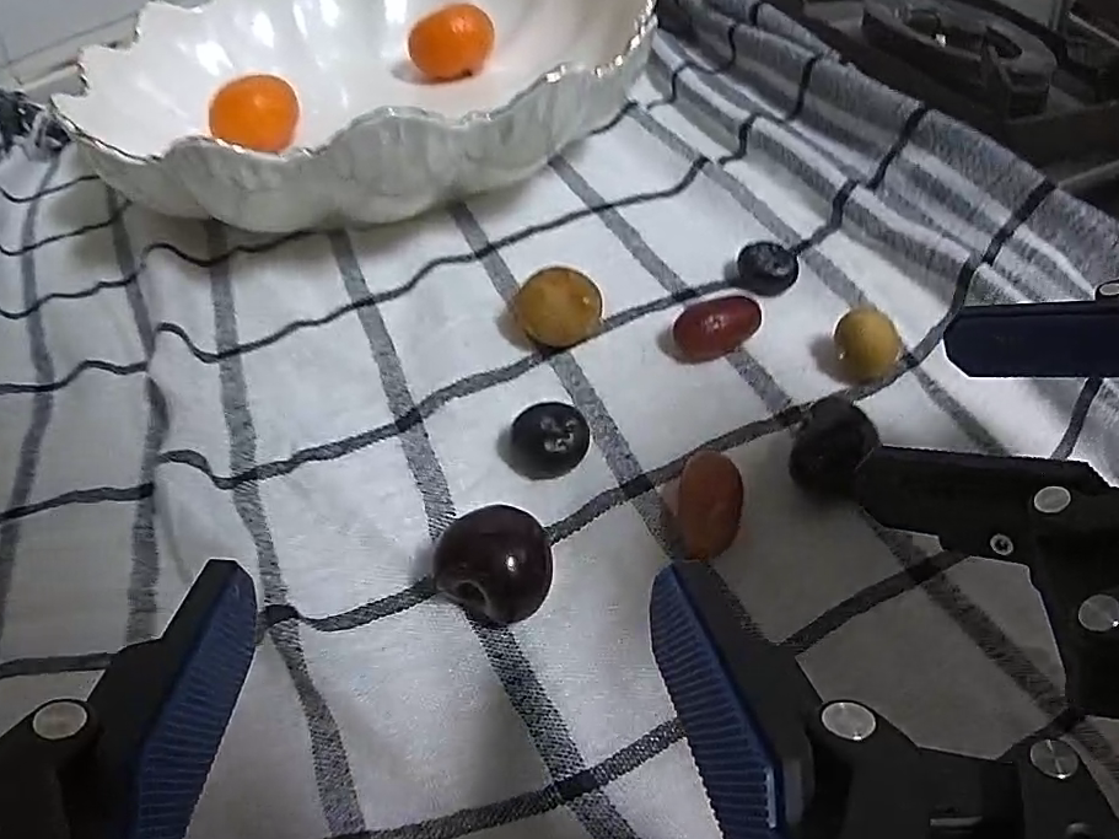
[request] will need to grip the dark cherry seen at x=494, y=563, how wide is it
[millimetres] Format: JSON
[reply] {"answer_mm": 29}
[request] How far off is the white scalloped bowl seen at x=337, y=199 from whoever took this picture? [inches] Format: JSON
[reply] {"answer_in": 10.1}
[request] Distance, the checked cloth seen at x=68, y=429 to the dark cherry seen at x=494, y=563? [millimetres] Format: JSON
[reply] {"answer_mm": 165}
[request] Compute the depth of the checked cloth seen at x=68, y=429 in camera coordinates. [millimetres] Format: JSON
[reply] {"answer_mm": 243}
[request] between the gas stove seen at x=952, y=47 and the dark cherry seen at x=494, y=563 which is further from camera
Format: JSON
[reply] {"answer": "gas stove"}
